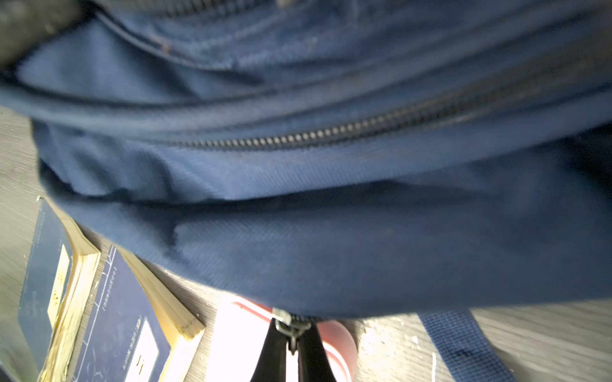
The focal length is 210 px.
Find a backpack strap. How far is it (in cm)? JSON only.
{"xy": [470, 358], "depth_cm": 10.7}
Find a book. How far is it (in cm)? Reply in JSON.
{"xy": [143, 333], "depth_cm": 18.1}
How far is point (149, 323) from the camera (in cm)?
17.8
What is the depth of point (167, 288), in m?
0.196
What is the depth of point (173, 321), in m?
0.172
